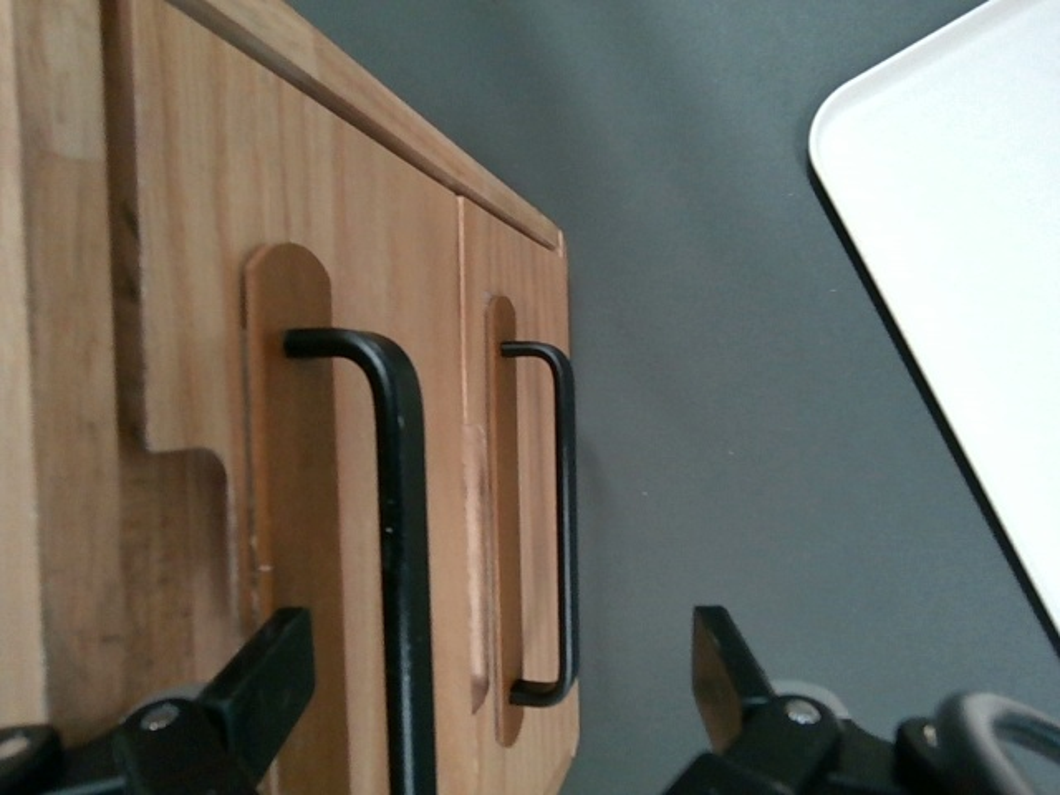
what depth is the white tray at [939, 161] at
33.8 cm
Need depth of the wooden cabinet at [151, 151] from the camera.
11.6 cm
